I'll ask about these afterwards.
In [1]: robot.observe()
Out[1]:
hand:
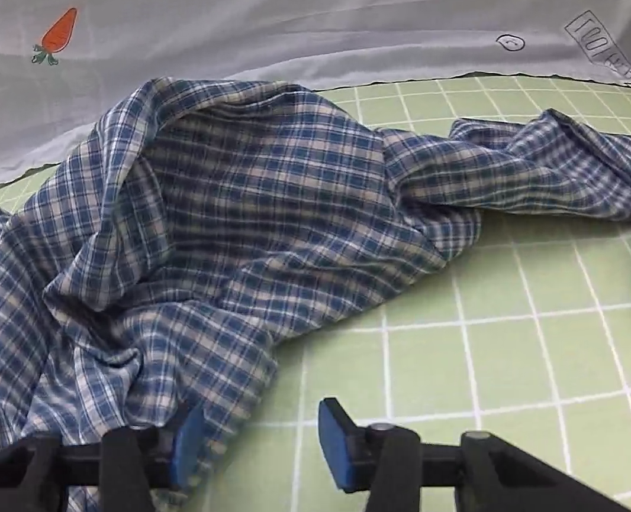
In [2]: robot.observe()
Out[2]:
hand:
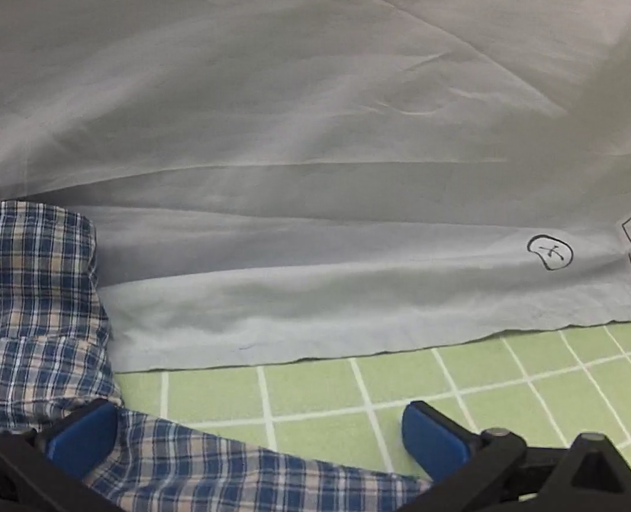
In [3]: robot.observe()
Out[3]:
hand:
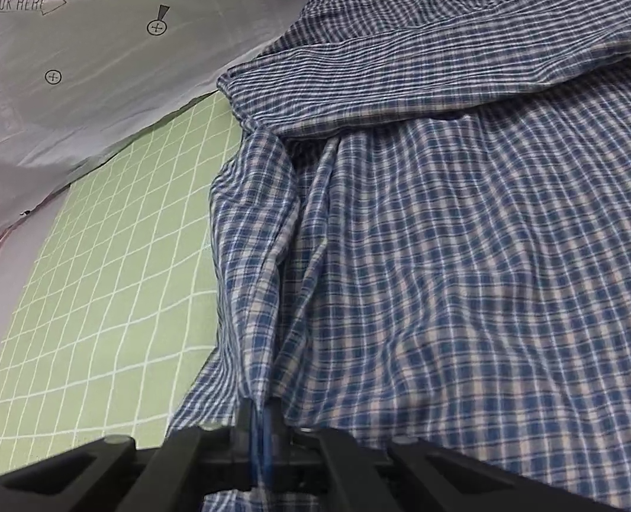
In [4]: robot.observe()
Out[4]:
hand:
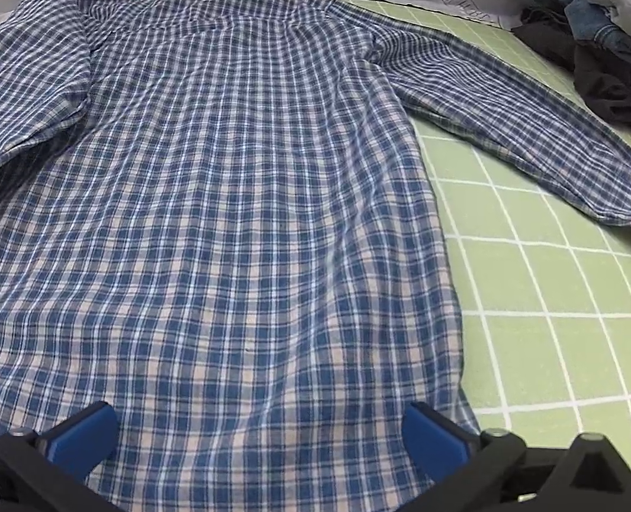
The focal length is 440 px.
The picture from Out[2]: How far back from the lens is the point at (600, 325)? 20.8 cm.
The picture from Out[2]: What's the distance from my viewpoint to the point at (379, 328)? 18.8 cm.
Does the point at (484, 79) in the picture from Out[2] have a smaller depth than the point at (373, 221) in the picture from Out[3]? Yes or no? Yes.
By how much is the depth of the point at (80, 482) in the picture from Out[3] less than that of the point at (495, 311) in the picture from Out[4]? 13.1 cm.
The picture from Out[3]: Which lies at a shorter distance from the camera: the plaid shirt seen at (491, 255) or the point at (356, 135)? The plaid shirt seen at (491, 255).
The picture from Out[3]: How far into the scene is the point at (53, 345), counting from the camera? 39.3 cm.
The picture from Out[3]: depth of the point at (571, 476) 13.2 cm.
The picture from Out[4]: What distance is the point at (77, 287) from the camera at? 17.1 cm.
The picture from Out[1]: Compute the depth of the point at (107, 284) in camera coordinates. 16.0 cm.
